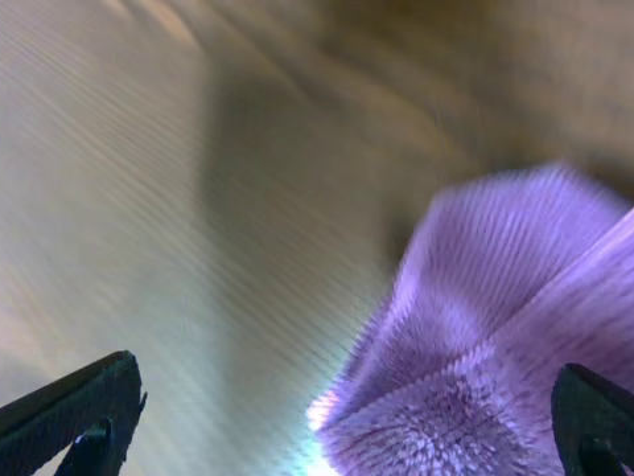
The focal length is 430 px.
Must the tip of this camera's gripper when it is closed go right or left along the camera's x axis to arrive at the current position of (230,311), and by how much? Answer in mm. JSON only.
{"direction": "left", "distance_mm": 44}

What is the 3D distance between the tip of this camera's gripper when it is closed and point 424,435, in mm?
59

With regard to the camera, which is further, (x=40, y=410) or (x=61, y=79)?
(x=61, y=79)

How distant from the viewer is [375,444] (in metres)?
0.14

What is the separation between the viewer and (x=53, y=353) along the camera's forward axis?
0.24 m

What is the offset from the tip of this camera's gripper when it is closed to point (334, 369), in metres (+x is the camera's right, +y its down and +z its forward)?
(0.001, 0.016, 0.069)

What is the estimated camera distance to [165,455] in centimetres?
19.6

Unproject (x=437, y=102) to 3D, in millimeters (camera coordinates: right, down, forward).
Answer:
(46, -51, 159)

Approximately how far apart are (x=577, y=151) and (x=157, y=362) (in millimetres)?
195

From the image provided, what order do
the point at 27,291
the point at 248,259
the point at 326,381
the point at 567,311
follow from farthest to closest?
the point at 27,291 > the point at 248,259 > the point at 326,381 > the point at 567,311

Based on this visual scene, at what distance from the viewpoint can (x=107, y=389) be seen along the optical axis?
85 millimetres

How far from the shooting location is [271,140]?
0.628ft

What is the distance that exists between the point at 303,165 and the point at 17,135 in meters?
0.21

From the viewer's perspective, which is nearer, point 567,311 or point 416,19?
point 567,311

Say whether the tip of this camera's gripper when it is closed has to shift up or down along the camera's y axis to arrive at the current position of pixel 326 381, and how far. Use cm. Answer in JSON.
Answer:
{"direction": "down", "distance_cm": 2.1}

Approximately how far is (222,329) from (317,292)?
49 mm

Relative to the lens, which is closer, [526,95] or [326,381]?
[526,95]

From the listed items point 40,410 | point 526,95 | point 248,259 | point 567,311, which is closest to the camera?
point 40,410

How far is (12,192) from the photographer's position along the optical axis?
276 mm

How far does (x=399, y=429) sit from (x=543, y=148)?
0.348 ft

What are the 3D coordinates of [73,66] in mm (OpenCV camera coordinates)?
(-146, -103, 265)

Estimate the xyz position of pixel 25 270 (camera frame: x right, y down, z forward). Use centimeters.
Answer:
(-16.9, 1.9, 26.0)

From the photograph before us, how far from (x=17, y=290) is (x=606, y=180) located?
11.85 inches

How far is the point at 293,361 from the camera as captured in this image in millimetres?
173

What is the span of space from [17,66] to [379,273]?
285 mm

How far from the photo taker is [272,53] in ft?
0.65

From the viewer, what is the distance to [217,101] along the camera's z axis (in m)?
0.21
